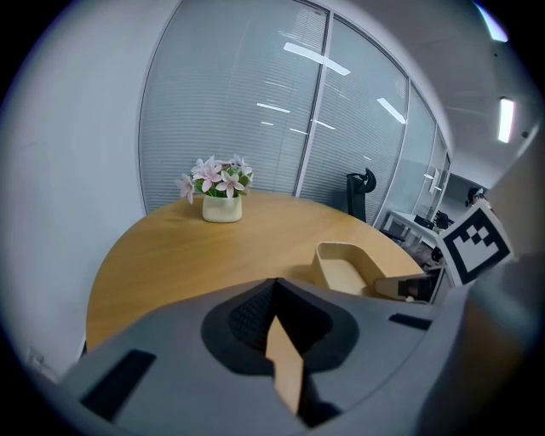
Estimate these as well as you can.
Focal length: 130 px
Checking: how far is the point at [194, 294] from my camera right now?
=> 15.8cm
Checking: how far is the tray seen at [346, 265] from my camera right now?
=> 22.9cm
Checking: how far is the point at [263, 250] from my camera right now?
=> 28.5cm
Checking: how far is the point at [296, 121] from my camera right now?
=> 66.2cm
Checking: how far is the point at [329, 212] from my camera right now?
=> 65.4cm
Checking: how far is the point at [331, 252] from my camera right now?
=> 23.0cm
